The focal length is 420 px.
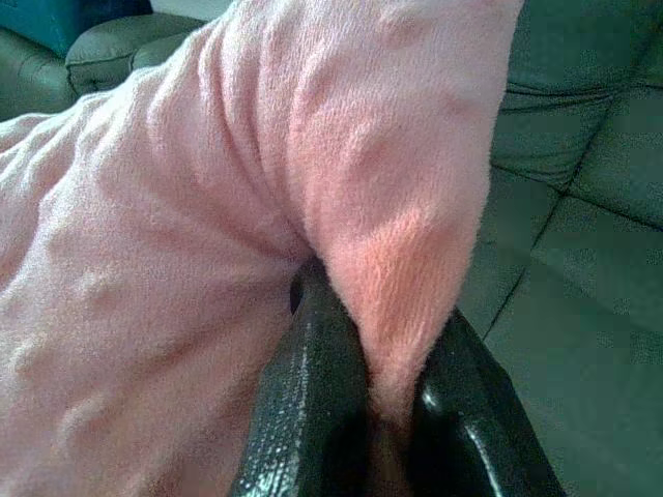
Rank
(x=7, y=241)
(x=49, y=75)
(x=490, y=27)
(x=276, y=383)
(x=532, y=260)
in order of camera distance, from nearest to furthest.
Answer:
(x=276, y=383), (x=490, y=27), (x=7, y=241), (x=532, y=260), (x=49, y=75)

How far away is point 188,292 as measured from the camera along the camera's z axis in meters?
0.10

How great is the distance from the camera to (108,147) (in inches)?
4.21

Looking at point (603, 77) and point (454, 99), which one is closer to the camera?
point (454, 99)

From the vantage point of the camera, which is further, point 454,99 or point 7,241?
point 7,241

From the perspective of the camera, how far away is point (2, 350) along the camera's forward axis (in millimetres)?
97

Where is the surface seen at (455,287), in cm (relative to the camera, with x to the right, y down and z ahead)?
(1.9, 0.6, 6.5)

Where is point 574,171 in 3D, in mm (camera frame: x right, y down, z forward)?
(504, -161, 883)

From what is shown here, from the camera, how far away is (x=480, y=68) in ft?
0.26

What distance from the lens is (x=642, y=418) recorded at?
48.4 centimetres

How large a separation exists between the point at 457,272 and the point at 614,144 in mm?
974

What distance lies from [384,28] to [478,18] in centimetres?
2.0

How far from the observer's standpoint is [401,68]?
0.08 meters

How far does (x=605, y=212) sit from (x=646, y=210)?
0.07 metres

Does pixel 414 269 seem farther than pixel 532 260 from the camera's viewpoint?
No

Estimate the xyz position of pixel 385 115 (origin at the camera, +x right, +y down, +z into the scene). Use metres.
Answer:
(0.009, -0.023, 0.072)

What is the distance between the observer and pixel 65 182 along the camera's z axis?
11.3 cm

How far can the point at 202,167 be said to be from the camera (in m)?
0.10

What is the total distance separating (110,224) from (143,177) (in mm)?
14

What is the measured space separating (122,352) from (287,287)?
0.130ft

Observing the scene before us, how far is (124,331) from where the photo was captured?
0.09 m

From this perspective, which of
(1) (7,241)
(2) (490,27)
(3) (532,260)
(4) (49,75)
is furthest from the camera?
(4) (49,75)
